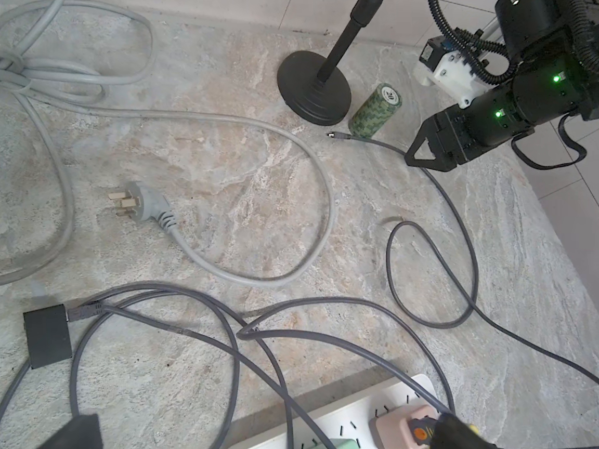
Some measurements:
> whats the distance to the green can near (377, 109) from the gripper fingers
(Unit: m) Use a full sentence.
The green can near (377, 109) sits 0.433 meters from the gripper's fingertips.
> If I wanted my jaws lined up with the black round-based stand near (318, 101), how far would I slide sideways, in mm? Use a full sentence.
Laterally, the black round-based stand near (318, 101) lies away from the gripper tips by 73 millimeters right.
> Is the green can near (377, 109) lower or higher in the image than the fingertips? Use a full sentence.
The green can near (377, 109) is higher in the image.
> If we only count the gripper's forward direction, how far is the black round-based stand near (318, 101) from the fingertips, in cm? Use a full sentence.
The along-axis distance from the fingertips to the black round-based stand near (318, 101) works out to 42.9 centimeters.
